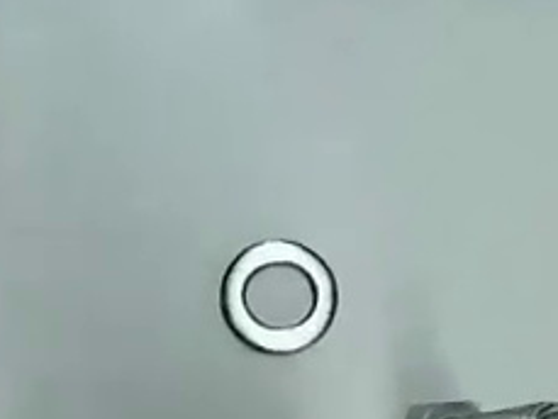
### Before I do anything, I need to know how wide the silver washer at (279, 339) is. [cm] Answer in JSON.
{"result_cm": 3.6}

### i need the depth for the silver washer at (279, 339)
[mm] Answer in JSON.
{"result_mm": 159}

